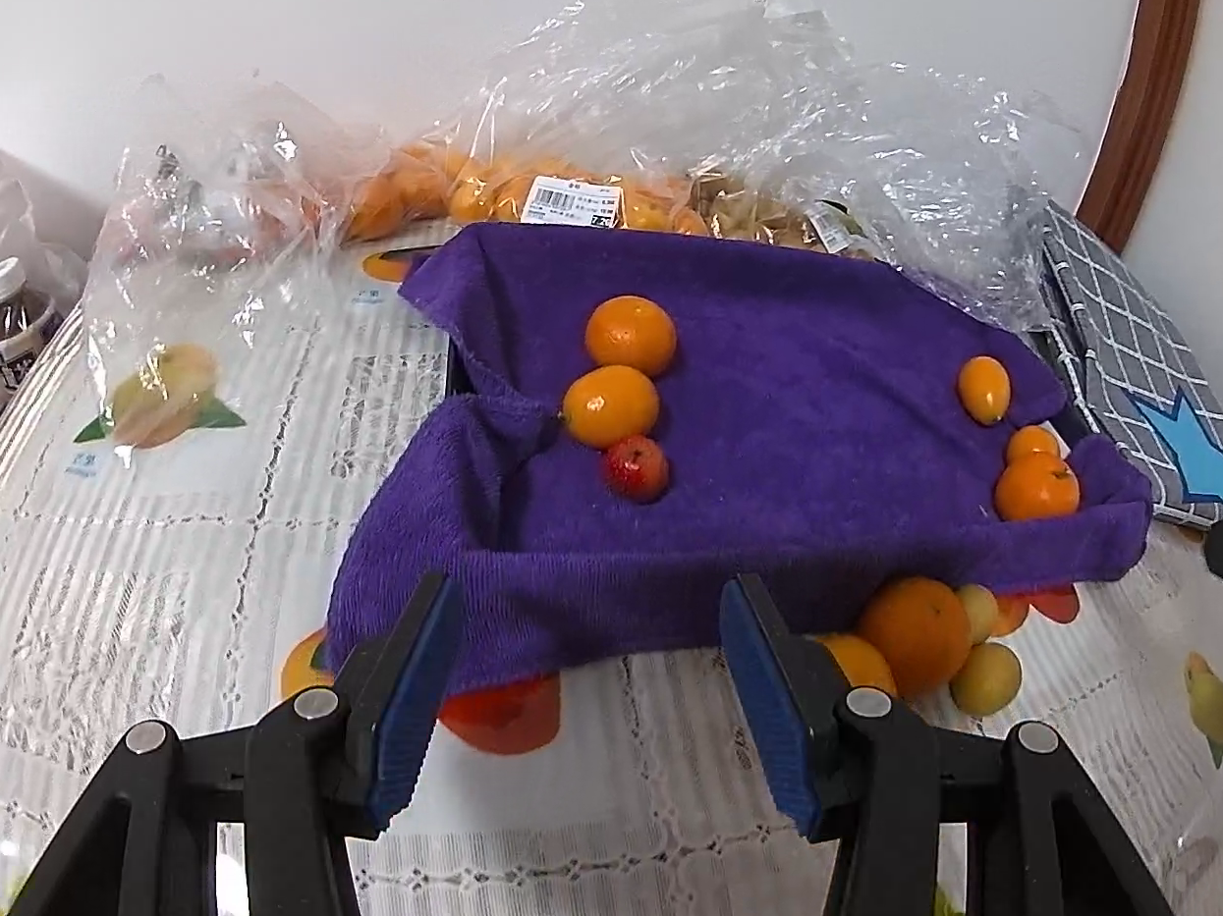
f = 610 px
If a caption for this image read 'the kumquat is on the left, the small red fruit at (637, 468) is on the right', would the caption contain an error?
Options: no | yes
yes
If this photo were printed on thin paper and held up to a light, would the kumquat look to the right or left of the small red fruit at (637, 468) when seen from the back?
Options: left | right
left
